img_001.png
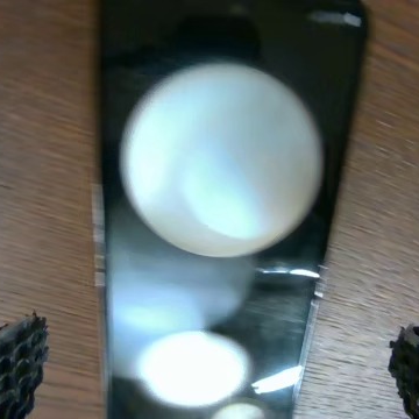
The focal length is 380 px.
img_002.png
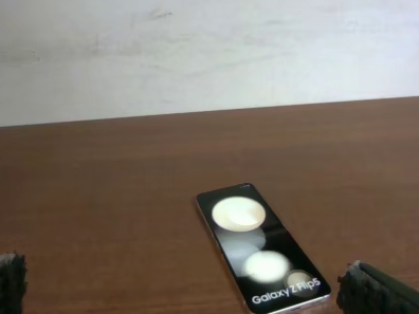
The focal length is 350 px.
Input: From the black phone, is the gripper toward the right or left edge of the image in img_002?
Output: left
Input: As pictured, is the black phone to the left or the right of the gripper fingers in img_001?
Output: right
